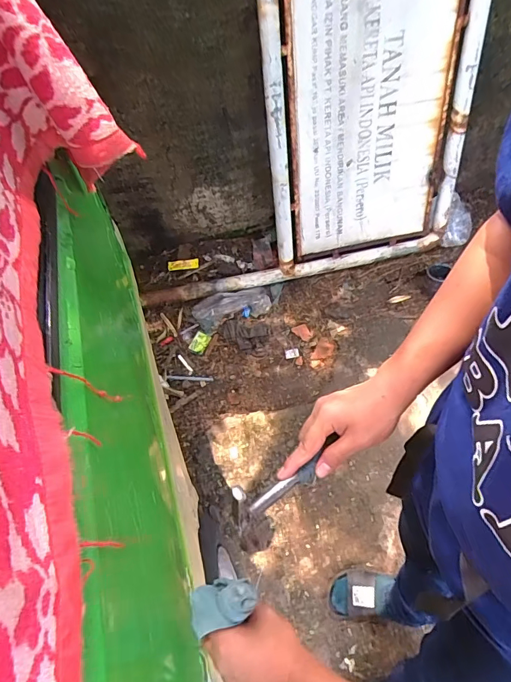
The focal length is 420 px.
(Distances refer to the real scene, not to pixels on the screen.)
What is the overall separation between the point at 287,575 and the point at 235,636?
0.80m

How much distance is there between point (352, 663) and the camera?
102.5 centimetres

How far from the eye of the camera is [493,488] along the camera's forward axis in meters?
0.29

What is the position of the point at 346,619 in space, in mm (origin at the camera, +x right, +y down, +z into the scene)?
(235, 715, 1068)

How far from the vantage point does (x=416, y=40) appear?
1193 mm

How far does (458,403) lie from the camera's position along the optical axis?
37.2 cm

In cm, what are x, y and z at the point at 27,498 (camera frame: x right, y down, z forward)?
(-17.0, 11.7, 30.8)

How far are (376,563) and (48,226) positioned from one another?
1.13 m

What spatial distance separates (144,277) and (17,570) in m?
1.47

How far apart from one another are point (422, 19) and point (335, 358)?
101.6 cm

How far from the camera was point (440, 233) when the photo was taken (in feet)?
5.31

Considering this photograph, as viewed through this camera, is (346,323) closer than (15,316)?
No

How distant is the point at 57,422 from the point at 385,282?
4.662 ft

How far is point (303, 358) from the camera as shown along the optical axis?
147.3cm

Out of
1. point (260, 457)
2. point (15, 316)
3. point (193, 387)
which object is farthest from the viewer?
point (193, 387)

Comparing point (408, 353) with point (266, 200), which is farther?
point (266, 200)

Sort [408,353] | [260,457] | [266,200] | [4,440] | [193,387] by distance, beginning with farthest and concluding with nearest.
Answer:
[266,200]
[193,387]
[260,457]
[408,353]
[4,440]

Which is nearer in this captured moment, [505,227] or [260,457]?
[505,227]

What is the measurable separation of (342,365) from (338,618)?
0.73m

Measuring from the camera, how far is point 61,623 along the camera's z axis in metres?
0.28

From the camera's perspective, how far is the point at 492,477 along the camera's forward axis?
11.28 inches

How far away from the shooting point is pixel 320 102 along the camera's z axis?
1.26m

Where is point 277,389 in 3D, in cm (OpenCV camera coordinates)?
(7.6, 16.5, 142.3)
